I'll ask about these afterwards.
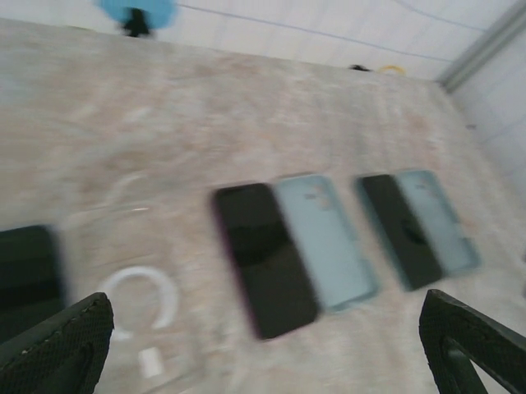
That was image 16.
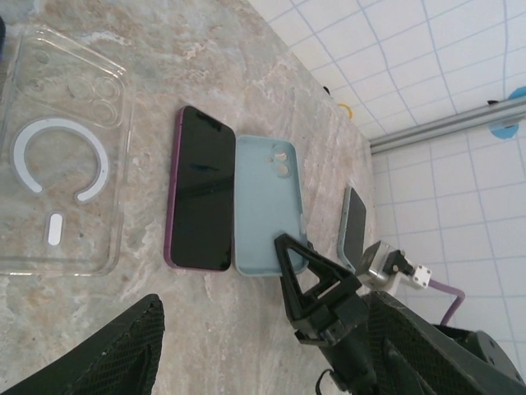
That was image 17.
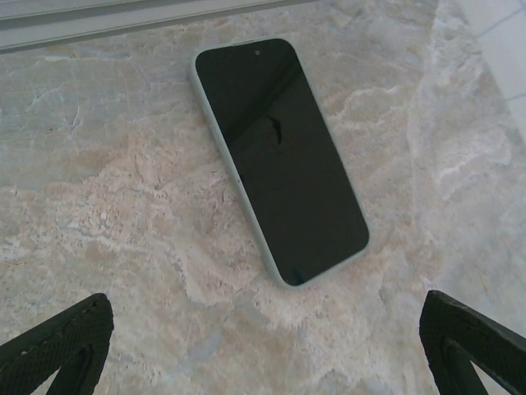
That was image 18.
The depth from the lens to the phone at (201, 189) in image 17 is 0.289 m.
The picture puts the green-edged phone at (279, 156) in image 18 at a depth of 0.192 m.
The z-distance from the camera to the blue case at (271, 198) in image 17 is 0.350 m.
